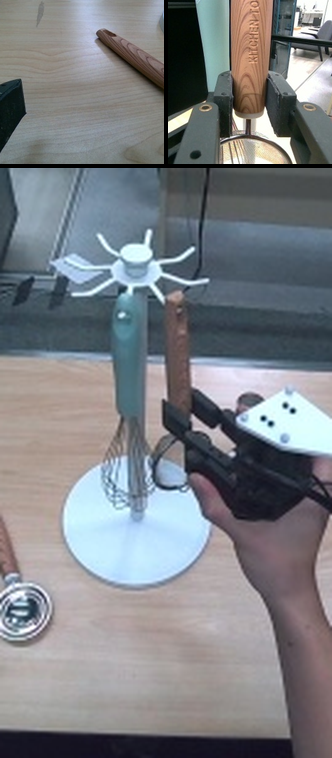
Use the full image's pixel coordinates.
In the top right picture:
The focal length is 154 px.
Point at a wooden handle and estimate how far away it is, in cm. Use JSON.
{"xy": [251, 48], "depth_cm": 8.8}
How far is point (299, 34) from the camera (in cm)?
299.1
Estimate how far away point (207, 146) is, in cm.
5.1
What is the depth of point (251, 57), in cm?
8.9
